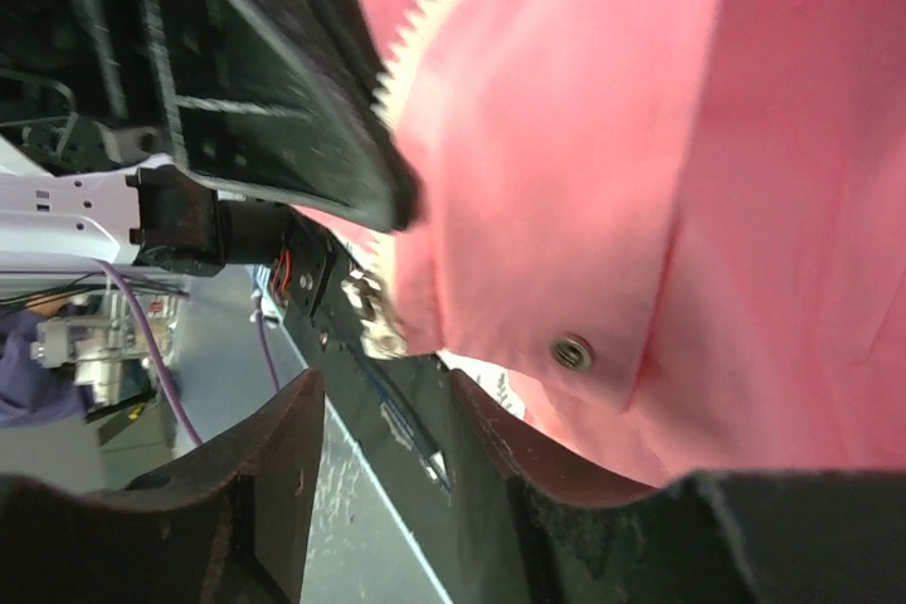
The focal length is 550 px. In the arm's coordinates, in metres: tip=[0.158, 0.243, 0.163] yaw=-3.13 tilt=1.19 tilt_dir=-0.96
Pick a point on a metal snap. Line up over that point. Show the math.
Metal snap: pixel (570, 351)
Going straight down, the gripper lands at: (674, 347)
Gap right in the image ≈ 0.043 m (as if seen from straight overhead; perspective puts the point's pixel left of the landing spot)
Gap up in the image ≈ 0.009 m
Image right, in the arm's axes = (cos(yaw), sin(yaw)) = (cos(-3.13), sin(-3.13)) = (-1.000, -0.012)
Image up, in the arm's axes = (-sin(yaw), cos(yaw)) = (0.012, -1.000)
Move = gap right × image right + gap up × image up = 0.043 × (-1.000, -0.012) + 0.009 × (0.012, -1.000) = (-0.043, -0.010) m
New position = tip + move = (0.158, 0.243) + (-0.043, -0.010) = (0.115, 0.233) m
Distance to move = √((-0.043)² + (-0.010)²) = 0.044 m
Lined up to begin with (within 0.02 m)? 0.044 ≥ 0.02, so no
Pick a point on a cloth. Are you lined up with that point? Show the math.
Cloth: pixel (656, 147)
Going straight down, the gripper lands at: (674, 347)
Gap right in the image ≈ 0.070 m (as if seen from straight overhead; perspective puts the point's pixel left of the landing spot)
Gap up in the image ≈ 0.048 m
Image right, in the arm's axes = (cos(yaw), sin(yaw)) = (cos(-3.13), sin(-3.13)) = (-1.000, -0.012)
Image up, in the arm's axes = (-sin(yaw), cos(yaw)) = (0.012, -1.000)
Move = gap right × image right + gap up × image up = 0.070 × (-1.000, -0.012) + 0.048 × (0.012, -1.000) = (-0.069, -0.049) m
New position = tip + move = (0.158, 0.243) + (-0.069, -0.049) = (0.089, 0.194) m
Distance to move = √((-0.069)² + (-0.049)²) = 0.085 m
Lined up (within 0.02 m)? 0.085 ≥ 0.02, so no
